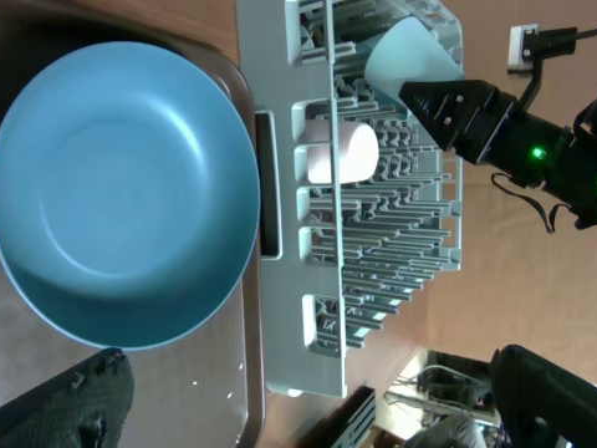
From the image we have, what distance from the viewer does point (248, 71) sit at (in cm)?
39.2

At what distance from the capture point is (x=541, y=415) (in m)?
0.071

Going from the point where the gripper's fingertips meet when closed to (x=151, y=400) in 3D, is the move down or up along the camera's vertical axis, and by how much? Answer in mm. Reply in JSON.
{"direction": "down", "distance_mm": 111}

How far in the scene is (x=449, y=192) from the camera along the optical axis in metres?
0.785

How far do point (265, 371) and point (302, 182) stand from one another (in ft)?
0.699

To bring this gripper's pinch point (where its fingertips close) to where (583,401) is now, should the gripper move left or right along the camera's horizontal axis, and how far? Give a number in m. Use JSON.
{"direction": "right", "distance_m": 0.045}

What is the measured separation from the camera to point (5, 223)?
22.8 cm

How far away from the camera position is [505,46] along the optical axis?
0.805 m

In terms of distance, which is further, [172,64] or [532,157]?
[532,157]

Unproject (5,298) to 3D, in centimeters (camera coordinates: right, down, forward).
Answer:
(-17.7, 4.5, 24.6)

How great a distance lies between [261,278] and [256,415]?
15.1cm

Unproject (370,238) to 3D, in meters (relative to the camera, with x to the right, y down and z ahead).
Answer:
(0.099, 0.020, 0.560)

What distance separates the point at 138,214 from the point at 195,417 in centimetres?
19.9

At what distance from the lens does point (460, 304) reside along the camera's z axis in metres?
0.923

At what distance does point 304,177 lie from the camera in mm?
392

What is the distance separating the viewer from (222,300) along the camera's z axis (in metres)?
0.323

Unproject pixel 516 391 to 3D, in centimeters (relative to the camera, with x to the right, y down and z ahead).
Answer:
(4.4, 3.4, 7.9)

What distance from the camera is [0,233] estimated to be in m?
0.217

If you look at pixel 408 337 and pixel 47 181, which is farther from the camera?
pixel 408 337

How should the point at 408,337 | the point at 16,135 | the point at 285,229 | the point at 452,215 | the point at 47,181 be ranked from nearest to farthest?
the point at 16,135
the point at 47,181
the point at 285,229
the point at 452,215
the point at 408,337

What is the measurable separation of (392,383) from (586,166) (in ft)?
1.961

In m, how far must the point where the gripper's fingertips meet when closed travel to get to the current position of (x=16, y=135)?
0.222

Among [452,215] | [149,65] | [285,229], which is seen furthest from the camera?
[452,215]

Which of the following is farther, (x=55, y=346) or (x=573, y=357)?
(x=573, y=357)

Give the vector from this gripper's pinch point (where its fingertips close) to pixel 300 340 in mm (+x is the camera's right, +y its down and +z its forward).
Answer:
(1, 87, 324)

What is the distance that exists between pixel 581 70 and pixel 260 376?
78.8cm

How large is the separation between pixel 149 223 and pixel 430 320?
81.2 centimetres
